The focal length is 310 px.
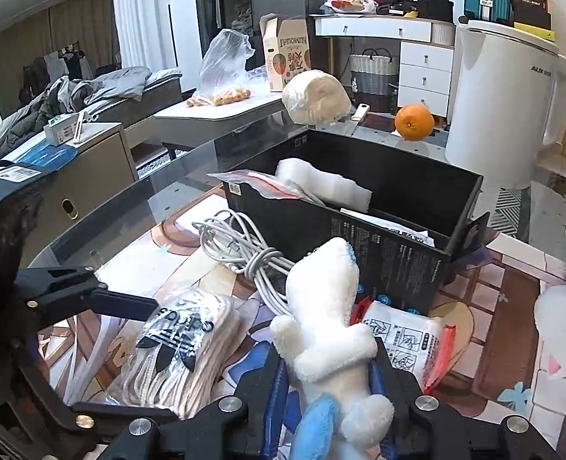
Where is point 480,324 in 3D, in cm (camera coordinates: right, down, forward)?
(14.1, 6.5, 17.8)

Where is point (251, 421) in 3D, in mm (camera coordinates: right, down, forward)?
(-10, 50, 70)

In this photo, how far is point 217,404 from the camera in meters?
0.075

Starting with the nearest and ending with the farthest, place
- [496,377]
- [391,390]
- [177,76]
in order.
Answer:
[391,390] → [496,377] → [177,76]

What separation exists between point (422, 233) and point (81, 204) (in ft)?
2.415

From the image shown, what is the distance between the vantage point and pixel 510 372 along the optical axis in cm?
14.3

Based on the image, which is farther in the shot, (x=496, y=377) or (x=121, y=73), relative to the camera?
(x=121, y=73)

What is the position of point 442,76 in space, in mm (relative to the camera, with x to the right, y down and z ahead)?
(919, -982, 1517)

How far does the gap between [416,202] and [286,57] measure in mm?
1118

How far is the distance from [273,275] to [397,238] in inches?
4.00

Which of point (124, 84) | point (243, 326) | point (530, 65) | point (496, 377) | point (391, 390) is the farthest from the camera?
point (124, 84)

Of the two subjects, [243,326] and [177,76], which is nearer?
[243,326]

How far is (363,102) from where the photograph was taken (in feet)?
6.832

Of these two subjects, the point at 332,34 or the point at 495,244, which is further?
the point at 332,34

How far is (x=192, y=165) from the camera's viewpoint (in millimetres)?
459

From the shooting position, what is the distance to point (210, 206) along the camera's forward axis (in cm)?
34.1

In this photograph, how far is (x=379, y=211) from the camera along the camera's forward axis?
0.951 ft

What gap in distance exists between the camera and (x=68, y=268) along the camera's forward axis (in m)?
0.196

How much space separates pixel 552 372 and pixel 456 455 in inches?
6.92

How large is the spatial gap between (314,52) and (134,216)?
84.84 inches

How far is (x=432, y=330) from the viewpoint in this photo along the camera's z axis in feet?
0.514

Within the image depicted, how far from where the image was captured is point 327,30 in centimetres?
180.7

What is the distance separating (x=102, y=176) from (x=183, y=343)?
26.19 inches
